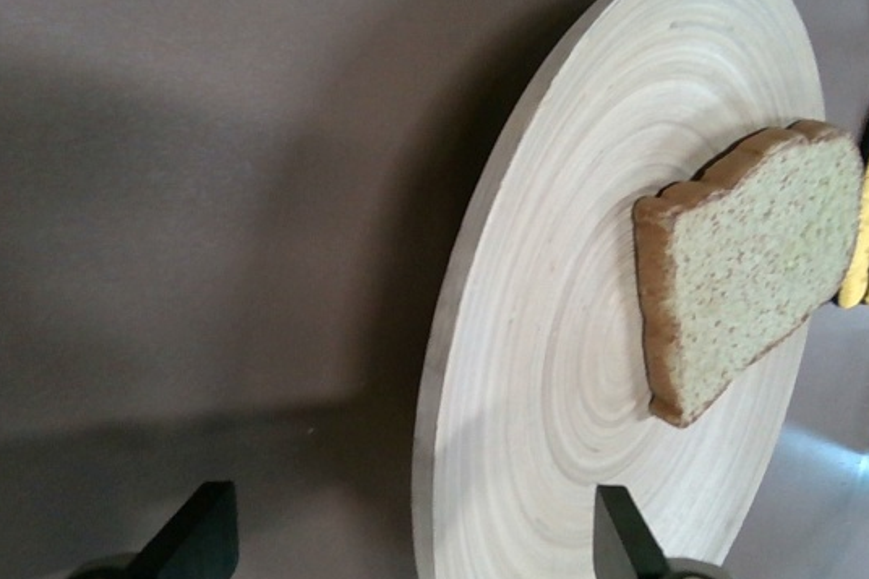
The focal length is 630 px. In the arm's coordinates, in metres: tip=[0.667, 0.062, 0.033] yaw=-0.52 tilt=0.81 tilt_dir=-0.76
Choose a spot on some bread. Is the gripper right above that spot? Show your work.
Bread: pixel (749, 271)
Going straight down, the gripper lands at: (414, 523)
Error right in the picture ≈ 0.210 m
Error up in the picture ≈ 0.029 m
Picture right, in the arm's axes = (cos(yaw), sin(yaw)) = (cos(-0.52), sin(-0.52)) = (0.868, -0.497)
Picture up, in the arm's axes = (-sin(yaw), cos(yaw)) = (0.497, 0.868)
Move = error right · picture right + error up · picture up = 0.210 · (0.868, -0.497) + 0.029 · (0.497, 0.868) = (0.197, -0.079) m
New position = tip + move = (0.667, 0.062) + (0.197, -0.079) = (0.864, -0.017) m
Distance to move = √(0.197² + (-0.079)²) = 0.212 m
Lined up (within 0.02 m)? 0.212 ≥ 0.02, so no
